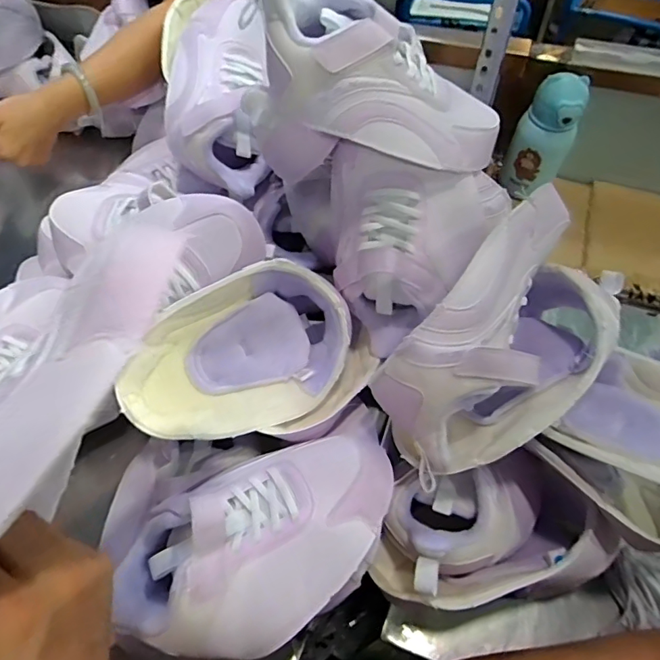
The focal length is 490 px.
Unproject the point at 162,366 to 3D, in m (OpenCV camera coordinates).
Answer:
(-0.162, 0.035, 0.471)

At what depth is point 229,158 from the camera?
56.2cm

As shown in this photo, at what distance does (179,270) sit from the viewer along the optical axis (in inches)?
18.38

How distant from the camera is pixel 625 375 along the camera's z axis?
461 mm

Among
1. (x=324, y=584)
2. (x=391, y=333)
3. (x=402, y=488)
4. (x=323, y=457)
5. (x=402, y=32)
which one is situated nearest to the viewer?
(x=324, y=584)

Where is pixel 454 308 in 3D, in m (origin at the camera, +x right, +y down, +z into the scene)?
(0.091, -0.015, 0.354)

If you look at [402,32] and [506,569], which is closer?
[506,569]

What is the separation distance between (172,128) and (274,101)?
0.605ft

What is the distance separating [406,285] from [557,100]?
1.303 ft

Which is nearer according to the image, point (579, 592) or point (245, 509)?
point (245, 509)

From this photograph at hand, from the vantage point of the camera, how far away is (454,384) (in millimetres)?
356

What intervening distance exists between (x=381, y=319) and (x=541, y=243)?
0.556 ft

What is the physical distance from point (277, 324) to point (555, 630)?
391mm

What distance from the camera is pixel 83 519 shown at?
0.572m

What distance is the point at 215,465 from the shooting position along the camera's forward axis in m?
0.464

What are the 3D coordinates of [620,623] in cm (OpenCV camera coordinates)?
(26.9, 27.2, 45.2)

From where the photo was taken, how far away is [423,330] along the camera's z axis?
35.6 cm

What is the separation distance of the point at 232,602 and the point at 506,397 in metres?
0.269

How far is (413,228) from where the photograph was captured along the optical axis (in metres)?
0.441

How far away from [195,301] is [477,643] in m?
0.412

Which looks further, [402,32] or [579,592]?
[402,32]

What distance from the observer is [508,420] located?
40.6 cm

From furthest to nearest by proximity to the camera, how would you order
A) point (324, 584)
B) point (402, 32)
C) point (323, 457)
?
point (402, 32) > point (323, 457) > point (324, 584)
